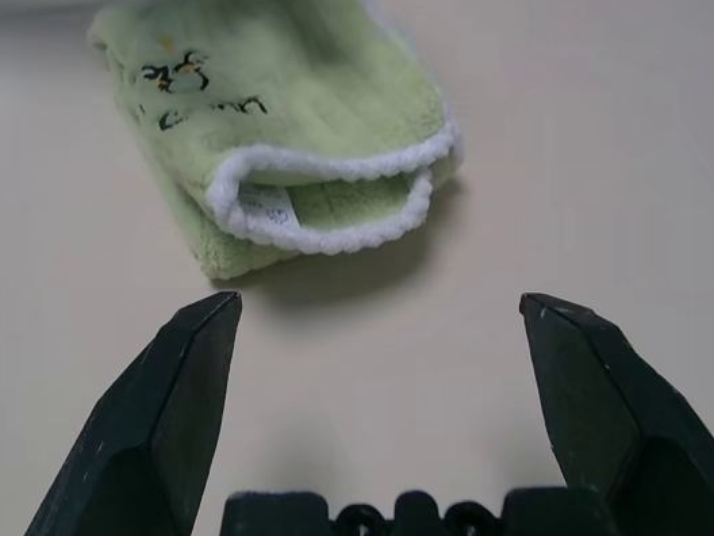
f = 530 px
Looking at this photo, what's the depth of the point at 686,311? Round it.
roughly 26 centimeters
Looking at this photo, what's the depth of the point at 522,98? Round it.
roughly 33 centimeters
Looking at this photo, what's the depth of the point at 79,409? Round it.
roughly 18 centimeters
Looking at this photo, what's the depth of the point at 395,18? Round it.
roughly 35 centimeters
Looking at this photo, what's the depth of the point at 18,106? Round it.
roughly 26 centimeters
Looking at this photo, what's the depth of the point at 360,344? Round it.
roughly 22 centimeters
